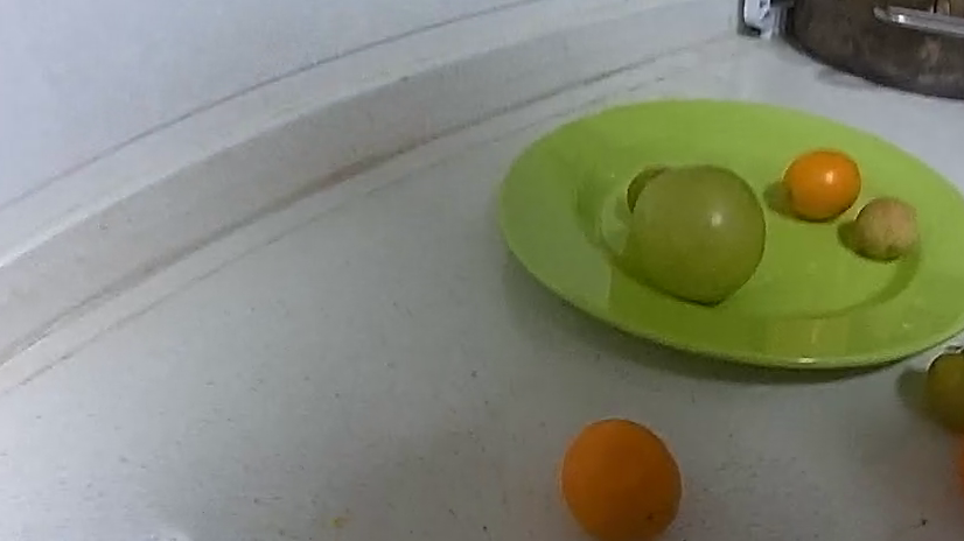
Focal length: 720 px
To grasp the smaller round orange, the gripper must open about 35 millimetres.
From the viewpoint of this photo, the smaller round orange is 180 millimetres away.
